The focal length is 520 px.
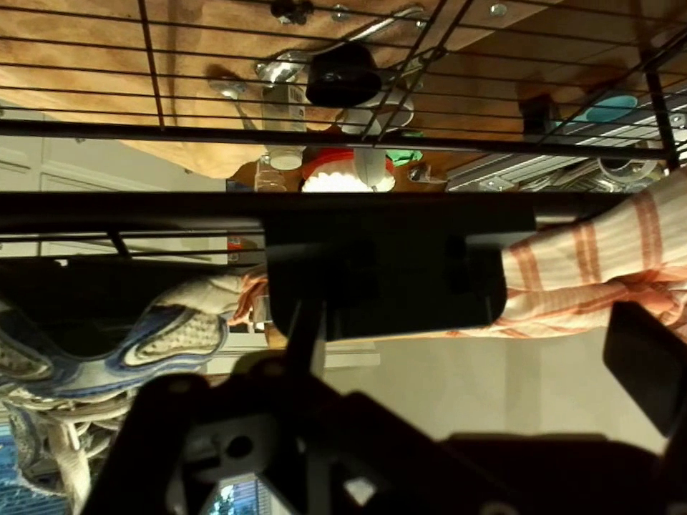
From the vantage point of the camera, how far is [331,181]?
0.747 m

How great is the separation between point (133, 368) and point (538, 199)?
0.170 meters

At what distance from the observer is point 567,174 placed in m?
0.891

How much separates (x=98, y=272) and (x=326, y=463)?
0.117 m

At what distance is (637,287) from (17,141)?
1.816 meters

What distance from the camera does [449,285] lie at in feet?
0.596

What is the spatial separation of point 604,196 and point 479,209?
0.265ft

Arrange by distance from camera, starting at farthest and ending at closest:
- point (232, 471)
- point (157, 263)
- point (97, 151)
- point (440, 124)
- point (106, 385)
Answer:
point (97, 151)
point (440, 124)
point (157, 263)
point (106, 385)
point (232, 471)

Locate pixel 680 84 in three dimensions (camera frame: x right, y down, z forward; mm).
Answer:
(440, -227, 669)

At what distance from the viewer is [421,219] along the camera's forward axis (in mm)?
185

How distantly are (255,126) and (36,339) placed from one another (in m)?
0.577

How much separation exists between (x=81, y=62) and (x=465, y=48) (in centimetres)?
42.2

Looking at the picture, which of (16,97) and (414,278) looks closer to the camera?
(414,278)

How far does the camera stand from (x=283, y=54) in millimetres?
574

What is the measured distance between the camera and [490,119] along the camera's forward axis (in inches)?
29.59

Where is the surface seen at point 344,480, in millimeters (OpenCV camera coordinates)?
(0, 41, 97)

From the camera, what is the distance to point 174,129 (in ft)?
1.552

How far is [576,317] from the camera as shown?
1.254 feet

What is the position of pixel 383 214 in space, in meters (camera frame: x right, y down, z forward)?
(0.014, -0.015, 0.184)

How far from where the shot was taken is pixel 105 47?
0.543 m

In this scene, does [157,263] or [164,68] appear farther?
[164,68]

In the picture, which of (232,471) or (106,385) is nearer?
(232,471)

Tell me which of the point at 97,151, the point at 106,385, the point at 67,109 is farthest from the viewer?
the point at 97,151
